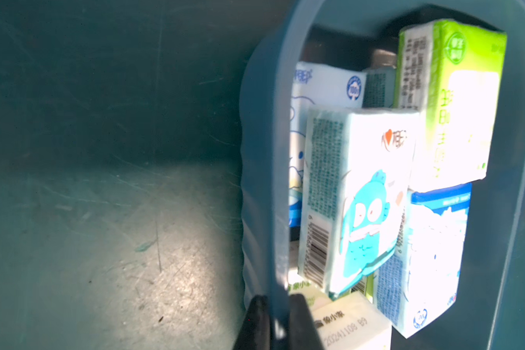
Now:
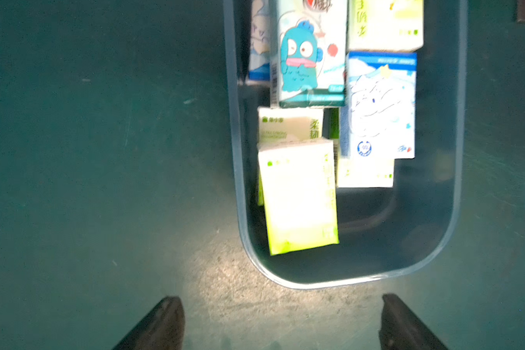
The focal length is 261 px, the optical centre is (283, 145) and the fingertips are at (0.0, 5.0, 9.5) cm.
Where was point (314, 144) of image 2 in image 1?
[372, 335]
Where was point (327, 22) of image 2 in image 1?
[398, 162]
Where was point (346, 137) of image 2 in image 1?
[396, 300]
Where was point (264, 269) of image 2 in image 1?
out of view
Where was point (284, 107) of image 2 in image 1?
[336, 298]
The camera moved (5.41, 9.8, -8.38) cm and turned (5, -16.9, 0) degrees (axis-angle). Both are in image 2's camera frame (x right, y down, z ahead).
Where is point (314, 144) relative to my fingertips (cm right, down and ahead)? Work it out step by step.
In image 1: (372, 335)
Lens distortion: small
With the camera's turn undone = (372, 335) rotated by (-5, 16.9, 0) degrees = (483, 411)
Disparity in y = 411 - 144 = 267 px
Pixels from centre = 411 - 145 = 266 px
Depth = (focal length × move down - pixels from centre × move ahead) / disparity = (261 × 9.8 - 266 × (-8.38)) / 267 = (2557.8 - (-2229.08)) / 267 = 4786.88 / 267 = 17.9 cm
Right of the camera = (x - centre x) × depth / focal length = (314 - 283) × 17.9 / 261 = 2.1 cm
Down from the camera = (y - centre y) × depth / focal length = (144 - 145) × 17.9 / 261 = -0.1 cm
From the fingertips = (right, down, depth) - fingertips = (2.1, -0.1, 17.9) - (0.0, 5.0, 9.5) = (2.1, -5.1, 8.4) cm
Between the fingers? no
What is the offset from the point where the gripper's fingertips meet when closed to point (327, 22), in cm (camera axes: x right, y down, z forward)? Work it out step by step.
In image 1: (398, 162)
Lens distortion: small
With the camera's turn undone = (398, 162) rotated by (-5, 16.9, 0) degrees = (509, 191)
Disparity in x = 509 - 327 = 182 px
Pixels from centre = 509 - 283 = 226 px
Depth = (focal length × move right - pixels from centre × move ahead) / disparity = (261 × 5.41 - 226 × (-8.38)) / 182 = (1412.01 - (-1893.88)) / 182 = 3305.89 / 182 = 18.2 cm
Right of the camera ≈ 3.0 cm
Down from the camera ≈ -8.0 cm
From the fingertips = (right, down, depth) - fingertips = (3.0, -8.0, 18.2) - (0.0, 5.0, 9.5) = (3.0, -13.0, 8.7) cm
Between the fingers? no
